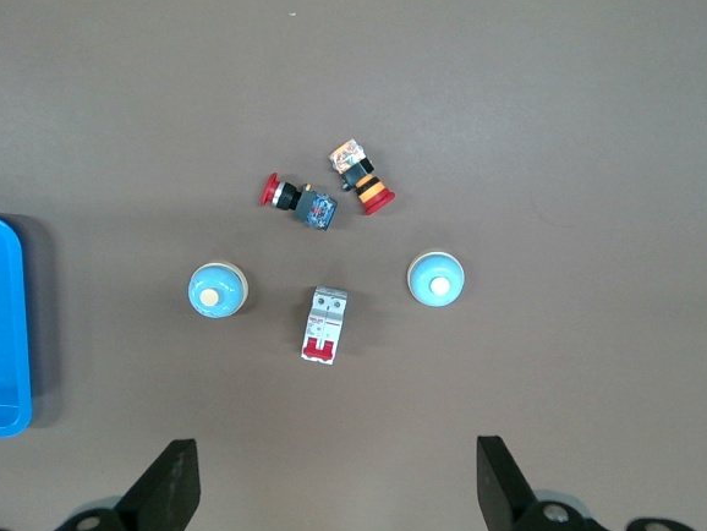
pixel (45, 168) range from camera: 53.0cm.
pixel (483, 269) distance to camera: 54.3cm.
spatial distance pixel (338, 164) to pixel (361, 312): 17.3cm.
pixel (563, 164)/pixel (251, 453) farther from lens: Pixel (251, 453).
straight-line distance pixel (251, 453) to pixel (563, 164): 51.0cm.
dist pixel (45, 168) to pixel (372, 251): 37.3cm.
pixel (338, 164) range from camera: 50.0cm.
